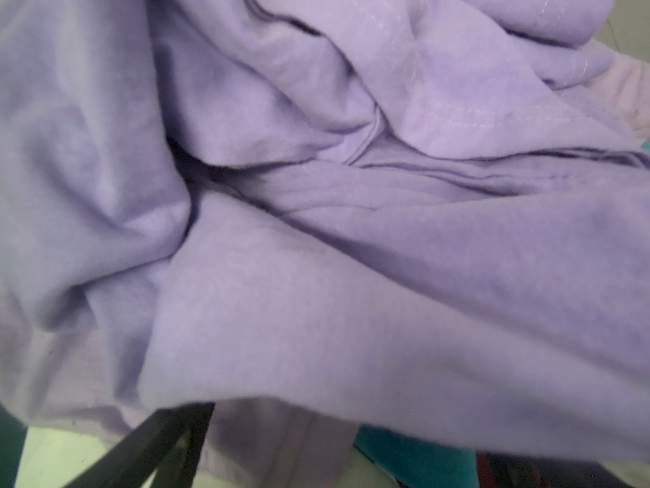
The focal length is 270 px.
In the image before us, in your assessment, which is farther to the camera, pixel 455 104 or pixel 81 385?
pixel 81 385

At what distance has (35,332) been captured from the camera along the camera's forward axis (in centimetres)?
10.7

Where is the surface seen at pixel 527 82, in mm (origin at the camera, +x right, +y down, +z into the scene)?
(65, -49, 86)

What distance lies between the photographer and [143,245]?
7.3cm

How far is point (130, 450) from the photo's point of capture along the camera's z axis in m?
0.064

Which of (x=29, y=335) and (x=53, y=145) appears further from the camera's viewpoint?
(x=29, y=335)

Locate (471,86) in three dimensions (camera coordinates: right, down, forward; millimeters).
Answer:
(47, -47, 85)

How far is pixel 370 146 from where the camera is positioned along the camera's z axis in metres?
0.088

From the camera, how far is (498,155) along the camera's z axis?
82 mm

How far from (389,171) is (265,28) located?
0.161 feet

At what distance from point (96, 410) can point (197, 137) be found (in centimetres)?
11.1

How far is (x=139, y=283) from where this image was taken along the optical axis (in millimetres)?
80

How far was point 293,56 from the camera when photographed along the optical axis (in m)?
0.068

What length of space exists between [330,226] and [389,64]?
0.045 meters

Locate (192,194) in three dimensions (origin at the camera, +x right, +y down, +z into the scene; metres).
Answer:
(-0.039, -0.014, 0.082)

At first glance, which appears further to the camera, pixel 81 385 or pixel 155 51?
pixel 81 385

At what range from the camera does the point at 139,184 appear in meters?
0.068

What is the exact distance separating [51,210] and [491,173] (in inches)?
4.64

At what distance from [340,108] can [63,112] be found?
0.068 meters

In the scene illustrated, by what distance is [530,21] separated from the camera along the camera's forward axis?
0.317ft

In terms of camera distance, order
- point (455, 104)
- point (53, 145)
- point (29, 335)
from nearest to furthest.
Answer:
point (53, 145) → point (455, 104) → point (29, 335)

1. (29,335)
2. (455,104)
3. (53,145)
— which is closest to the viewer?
(53,145)

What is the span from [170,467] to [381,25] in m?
0.127
